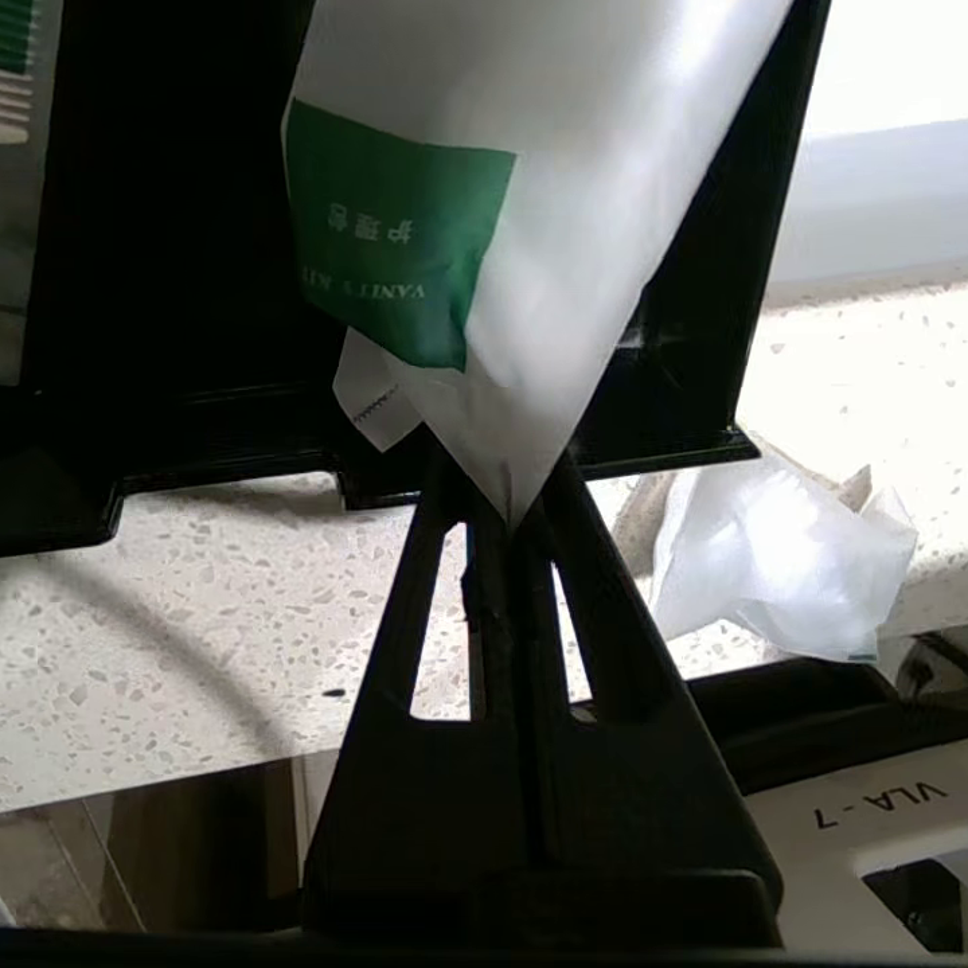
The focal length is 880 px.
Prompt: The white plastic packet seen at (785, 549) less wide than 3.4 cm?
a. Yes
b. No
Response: b

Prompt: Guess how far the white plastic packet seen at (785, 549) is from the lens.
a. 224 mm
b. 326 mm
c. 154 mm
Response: a

